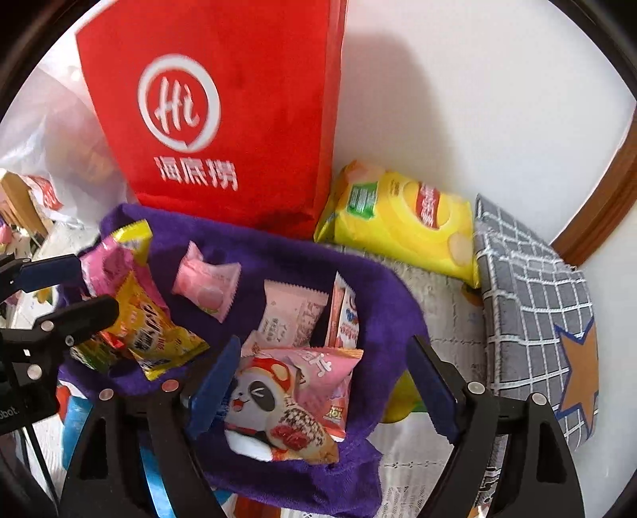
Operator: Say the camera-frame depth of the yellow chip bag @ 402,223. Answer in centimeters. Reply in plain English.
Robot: The depth of the yellow chip bag @ 402,223 is 22.6 cm.
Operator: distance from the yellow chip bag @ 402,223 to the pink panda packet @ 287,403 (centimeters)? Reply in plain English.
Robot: Taking depth into account, the yellow chip bag @ 402,223 and the pink panda packet @ 287,403 are 18.9 cm apart.
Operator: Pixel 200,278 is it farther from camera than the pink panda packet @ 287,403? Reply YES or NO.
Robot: YES
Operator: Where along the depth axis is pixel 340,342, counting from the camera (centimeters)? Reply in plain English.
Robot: The camera sees pixel 340,342 at a depth of 16.8 cm.
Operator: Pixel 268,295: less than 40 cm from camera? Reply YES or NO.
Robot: YES
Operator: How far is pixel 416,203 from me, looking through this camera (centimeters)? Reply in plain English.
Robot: The estimated depth of pixel 416,203 from the camera is 23.5 cm.
